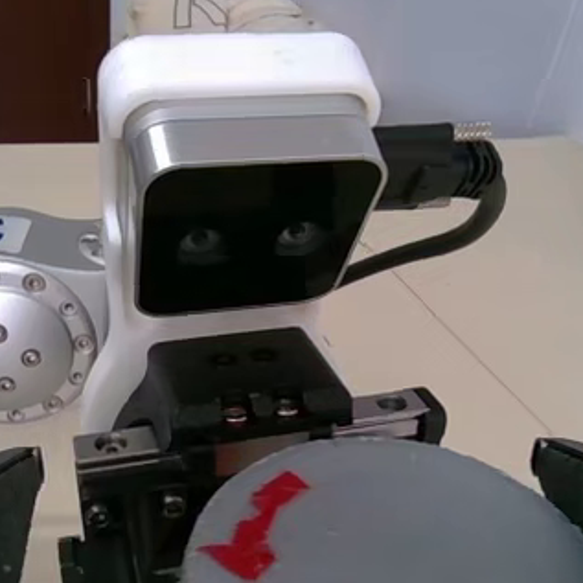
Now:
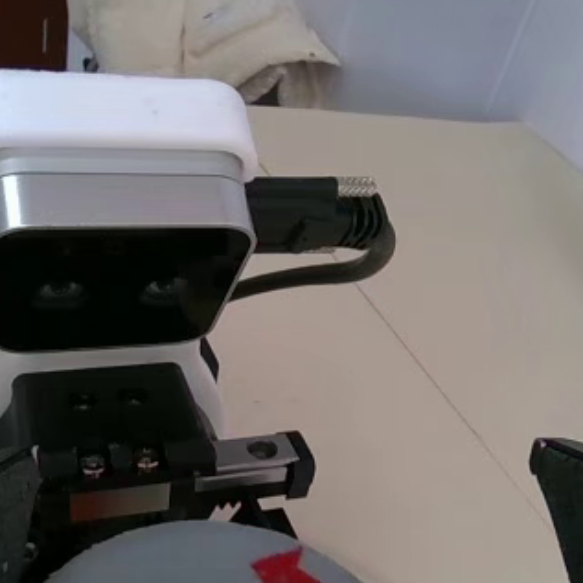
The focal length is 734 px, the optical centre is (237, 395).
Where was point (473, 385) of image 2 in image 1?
[548, 389]
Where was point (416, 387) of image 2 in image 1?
[491, 394]
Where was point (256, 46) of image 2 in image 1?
hidden
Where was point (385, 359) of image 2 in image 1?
[457, 369]
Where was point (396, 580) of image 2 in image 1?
hidden
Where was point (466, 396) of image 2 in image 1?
[542, 400]
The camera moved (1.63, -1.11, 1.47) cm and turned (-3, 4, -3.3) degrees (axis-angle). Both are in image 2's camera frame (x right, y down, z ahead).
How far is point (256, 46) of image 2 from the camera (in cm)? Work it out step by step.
Match in image 1: hidden, so can't triangulate
Estimated depth ≈ 117.4 cm
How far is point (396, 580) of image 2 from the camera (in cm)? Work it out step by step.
Match in image 1: hidden, so can't triangulate
Estimated depth ≈ 32.6 cm
